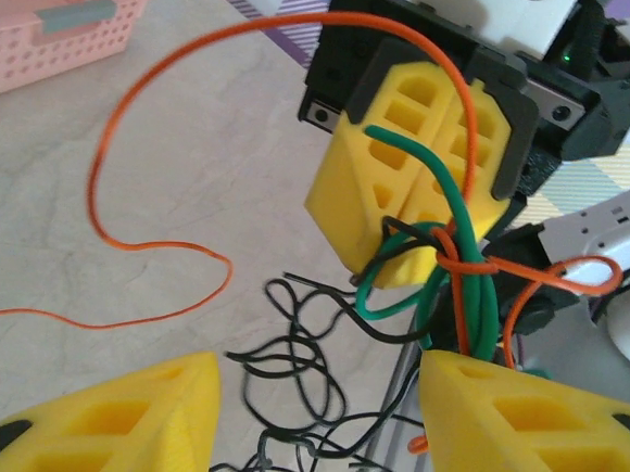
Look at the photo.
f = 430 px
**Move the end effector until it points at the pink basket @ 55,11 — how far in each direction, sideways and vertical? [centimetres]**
Translate 20.6 cm left and 6.9 cm up.

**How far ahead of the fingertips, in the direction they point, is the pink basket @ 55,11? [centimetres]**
30.2 cm or so.

